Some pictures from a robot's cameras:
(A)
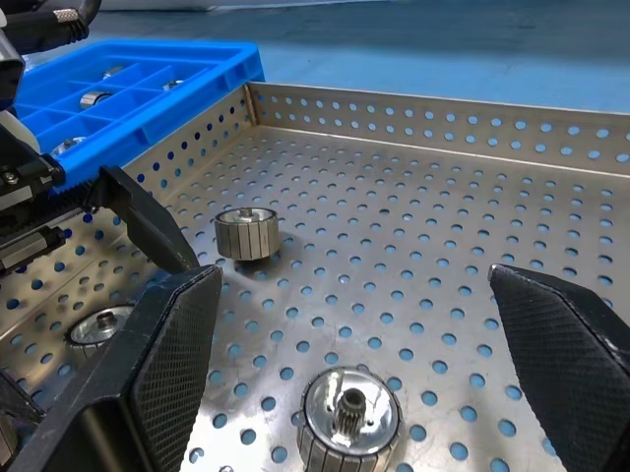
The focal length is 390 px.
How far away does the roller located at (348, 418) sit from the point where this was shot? 12.6 cm
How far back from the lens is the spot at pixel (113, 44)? 42.4 cm
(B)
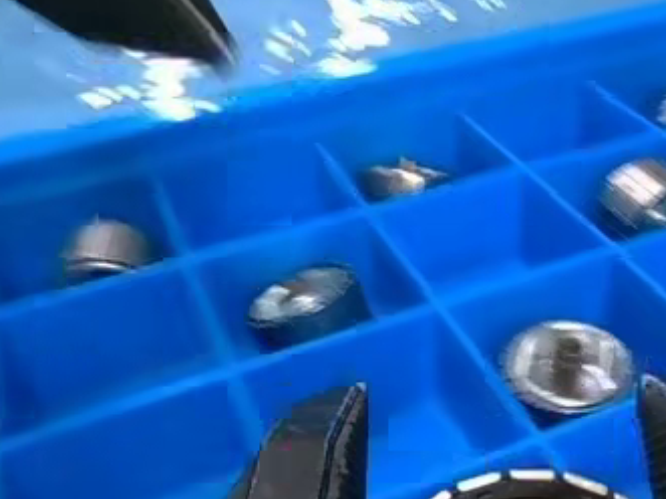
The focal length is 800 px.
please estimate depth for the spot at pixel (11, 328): 21.5 cm
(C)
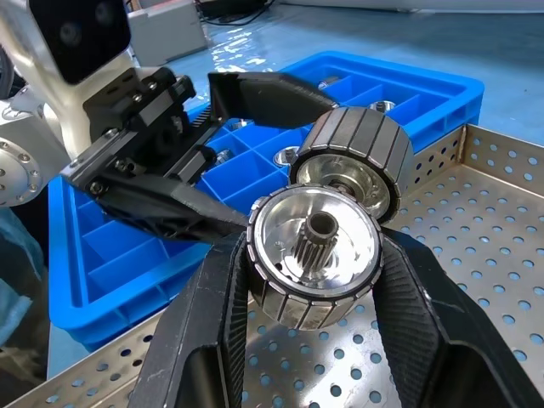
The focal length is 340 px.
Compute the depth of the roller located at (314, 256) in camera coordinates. 7.9 cm
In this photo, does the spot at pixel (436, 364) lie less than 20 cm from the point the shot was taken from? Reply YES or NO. YES
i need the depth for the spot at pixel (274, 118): 16.3 cm
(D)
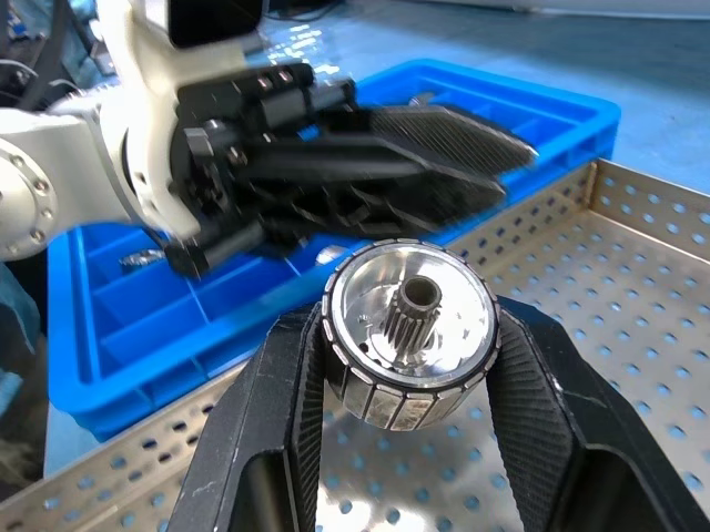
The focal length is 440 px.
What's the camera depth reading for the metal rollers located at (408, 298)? 8.1 cm
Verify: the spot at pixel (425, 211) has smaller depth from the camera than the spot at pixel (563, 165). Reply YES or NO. YES
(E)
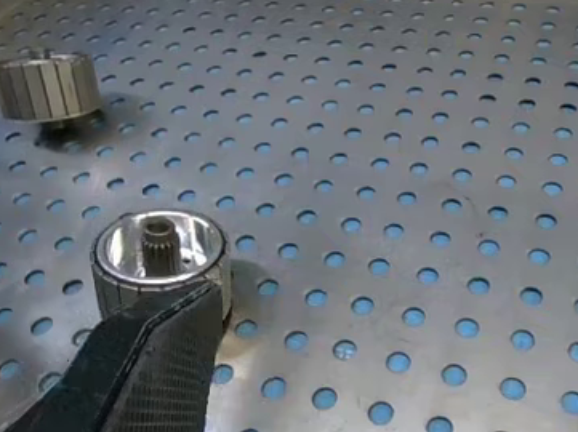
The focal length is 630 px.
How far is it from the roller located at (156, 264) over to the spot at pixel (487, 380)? 9.1 cm
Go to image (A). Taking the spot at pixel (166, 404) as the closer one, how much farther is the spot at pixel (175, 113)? 21.4 cm
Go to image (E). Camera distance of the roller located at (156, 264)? 16.9 cm
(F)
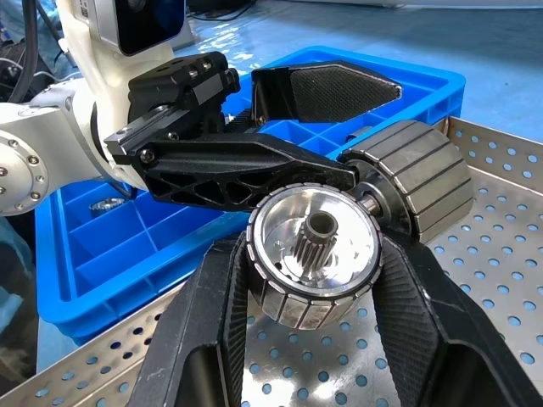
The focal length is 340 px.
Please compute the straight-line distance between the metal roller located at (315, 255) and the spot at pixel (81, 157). 15.5 cm
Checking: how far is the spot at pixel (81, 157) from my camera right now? 17.8 cm
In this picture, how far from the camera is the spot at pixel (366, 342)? 19.0 cm
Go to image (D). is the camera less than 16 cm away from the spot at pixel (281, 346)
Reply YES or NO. YES
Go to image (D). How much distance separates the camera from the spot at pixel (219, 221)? 12.9 cm
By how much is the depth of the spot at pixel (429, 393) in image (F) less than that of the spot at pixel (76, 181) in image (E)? 17.5 cm
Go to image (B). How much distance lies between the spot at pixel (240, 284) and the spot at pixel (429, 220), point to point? 6.2 cm
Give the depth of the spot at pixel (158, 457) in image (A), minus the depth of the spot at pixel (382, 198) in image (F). -3.7 cm
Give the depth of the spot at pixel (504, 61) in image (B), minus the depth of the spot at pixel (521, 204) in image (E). 9.5 cm
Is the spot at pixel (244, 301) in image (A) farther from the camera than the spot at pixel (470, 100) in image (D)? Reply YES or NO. NO
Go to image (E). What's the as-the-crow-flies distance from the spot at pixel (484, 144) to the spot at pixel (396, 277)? 6.5 cm
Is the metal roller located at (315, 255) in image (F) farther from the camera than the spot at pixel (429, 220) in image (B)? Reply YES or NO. NO
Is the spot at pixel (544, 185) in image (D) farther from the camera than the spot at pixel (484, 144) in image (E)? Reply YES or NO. YES
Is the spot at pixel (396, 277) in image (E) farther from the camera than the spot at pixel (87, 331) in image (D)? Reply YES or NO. NO
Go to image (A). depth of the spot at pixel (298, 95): 31.6 cm
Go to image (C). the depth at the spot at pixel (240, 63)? 67.8 cm
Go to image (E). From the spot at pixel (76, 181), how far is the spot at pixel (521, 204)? 15.8 cm
